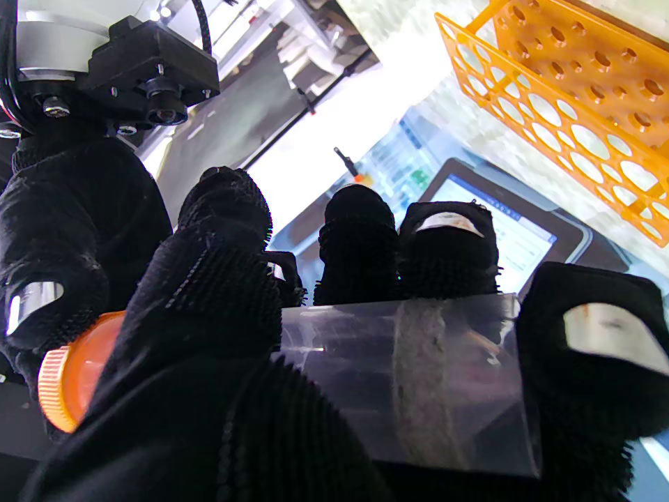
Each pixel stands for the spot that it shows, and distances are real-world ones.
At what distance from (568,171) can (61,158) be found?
33.0 cm

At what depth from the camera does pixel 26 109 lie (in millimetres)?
168

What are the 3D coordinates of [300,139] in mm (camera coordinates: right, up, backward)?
(-129, 425, -1448)

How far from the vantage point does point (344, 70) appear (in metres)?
1.518

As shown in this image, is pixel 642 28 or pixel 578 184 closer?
pixel 642 28

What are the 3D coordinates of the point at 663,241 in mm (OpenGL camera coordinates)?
(218, 6, -243)

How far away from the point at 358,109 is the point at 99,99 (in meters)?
1.197

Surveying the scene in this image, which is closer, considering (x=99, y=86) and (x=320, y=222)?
(x=99, y=86)

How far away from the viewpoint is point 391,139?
108.9cm

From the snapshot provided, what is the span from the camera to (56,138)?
0.581 ft

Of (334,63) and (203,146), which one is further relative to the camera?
(203,146)

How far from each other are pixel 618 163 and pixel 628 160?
1.4 centimetres

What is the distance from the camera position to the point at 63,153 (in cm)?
17.6

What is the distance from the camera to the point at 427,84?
662 millimetres

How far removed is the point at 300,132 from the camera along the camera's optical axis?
1.475m

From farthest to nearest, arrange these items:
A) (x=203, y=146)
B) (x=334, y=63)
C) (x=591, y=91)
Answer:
(x=203, y=146), (x=334, y=63), (x=591, y=91)

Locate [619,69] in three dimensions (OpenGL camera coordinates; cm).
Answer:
(18.0, 11.5, -23.2)

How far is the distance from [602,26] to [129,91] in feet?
0.855

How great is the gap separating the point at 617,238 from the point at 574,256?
0.600ft

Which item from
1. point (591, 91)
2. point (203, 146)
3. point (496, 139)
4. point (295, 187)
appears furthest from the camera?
point (203, 146)

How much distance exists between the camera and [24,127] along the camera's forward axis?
17.4 cm

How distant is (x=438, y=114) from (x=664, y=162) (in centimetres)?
63.1

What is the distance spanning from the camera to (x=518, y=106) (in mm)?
285
